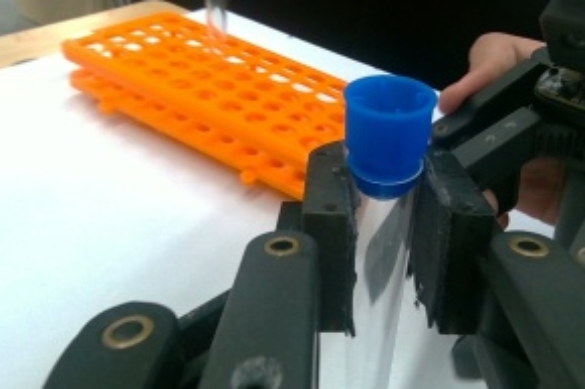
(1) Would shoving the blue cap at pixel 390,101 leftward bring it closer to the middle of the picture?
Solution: yes
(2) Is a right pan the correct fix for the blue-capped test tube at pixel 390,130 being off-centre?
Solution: yes
